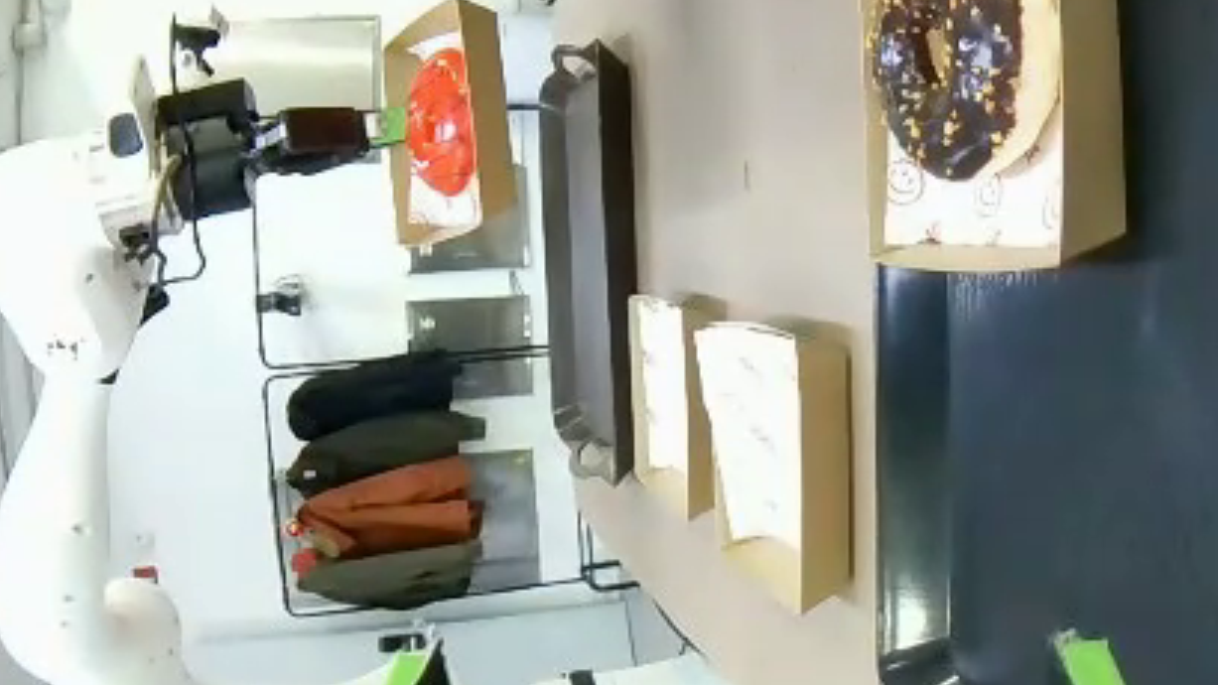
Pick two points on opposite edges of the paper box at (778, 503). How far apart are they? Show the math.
Real size: about 15.1 cm
Opposite edges: (770, 329), (783, 603)
Size in the image = sqrt((783 - 770)^2 + (603 - 329)^2) = 274 px
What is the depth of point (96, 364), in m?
0.66
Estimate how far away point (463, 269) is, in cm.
454.8
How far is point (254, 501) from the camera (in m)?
4.24
